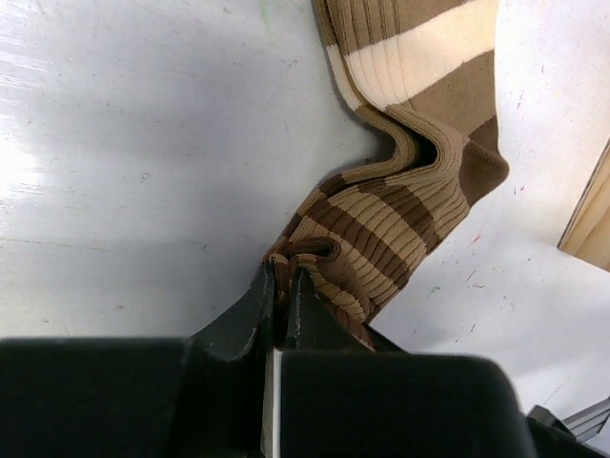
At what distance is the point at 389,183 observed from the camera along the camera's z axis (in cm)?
14.5

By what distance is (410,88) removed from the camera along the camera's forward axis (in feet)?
0.466

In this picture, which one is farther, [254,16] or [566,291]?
[566,291]

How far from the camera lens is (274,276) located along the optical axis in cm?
13.2

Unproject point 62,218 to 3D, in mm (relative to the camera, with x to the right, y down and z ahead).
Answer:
(-73, -4, 112)

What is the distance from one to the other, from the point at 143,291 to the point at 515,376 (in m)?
0.346

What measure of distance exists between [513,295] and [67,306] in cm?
28.0

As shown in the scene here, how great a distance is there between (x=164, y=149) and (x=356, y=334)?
0.102 metres

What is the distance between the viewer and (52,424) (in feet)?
0.098

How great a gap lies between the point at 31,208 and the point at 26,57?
4.1 centimetres

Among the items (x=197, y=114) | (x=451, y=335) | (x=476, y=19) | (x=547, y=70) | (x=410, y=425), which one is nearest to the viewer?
(x=410, y=425)

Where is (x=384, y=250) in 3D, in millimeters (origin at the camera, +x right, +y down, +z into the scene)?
(33, 8, 152)

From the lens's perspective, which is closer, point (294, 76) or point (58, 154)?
point (58, 154)

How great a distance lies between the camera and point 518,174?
0.215 meters

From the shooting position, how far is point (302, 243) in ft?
0.477

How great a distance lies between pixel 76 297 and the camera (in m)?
0.123

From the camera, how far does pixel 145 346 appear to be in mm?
34

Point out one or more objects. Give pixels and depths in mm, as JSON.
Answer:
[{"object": "brown-and-cream striped sock", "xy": [381, 229], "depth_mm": 149}]
